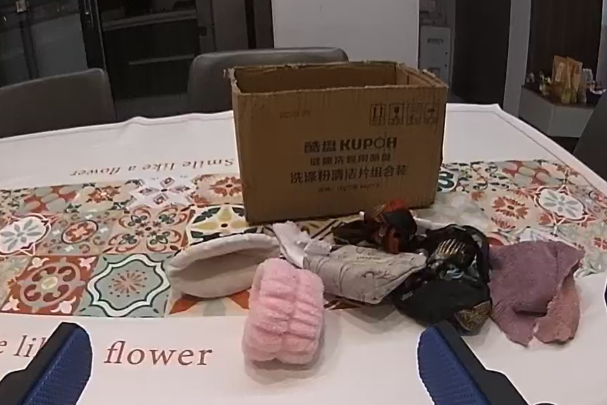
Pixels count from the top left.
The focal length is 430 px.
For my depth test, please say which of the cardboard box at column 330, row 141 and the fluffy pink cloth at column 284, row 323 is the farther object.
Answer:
cardboard box
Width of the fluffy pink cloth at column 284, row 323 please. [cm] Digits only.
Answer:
5.6
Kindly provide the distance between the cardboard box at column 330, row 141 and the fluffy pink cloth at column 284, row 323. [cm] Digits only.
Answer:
21.6
